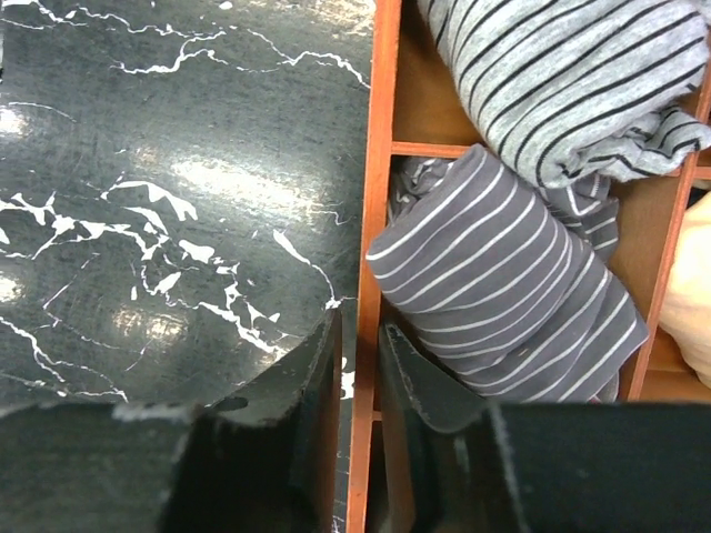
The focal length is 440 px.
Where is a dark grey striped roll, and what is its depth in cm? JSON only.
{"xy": [504, 293], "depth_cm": 11.9}
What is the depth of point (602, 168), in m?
0.114
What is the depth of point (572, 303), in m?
0.128
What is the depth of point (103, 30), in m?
0.160
